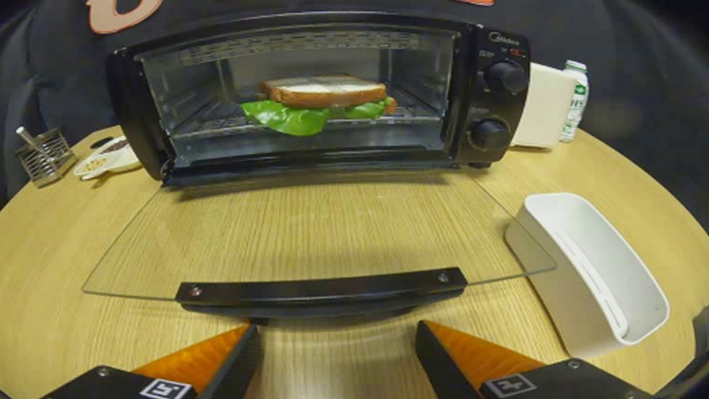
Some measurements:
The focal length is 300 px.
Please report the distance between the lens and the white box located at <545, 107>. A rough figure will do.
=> About 13 inches.
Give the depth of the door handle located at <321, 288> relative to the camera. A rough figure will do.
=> About 7 inches.
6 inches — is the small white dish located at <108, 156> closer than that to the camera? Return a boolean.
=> False
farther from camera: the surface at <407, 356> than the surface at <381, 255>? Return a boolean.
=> False
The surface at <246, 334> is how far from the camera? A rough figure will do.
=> About 5 inches.
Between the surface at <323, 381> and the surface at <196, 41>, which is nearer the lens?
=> The surface at <323, 381>.
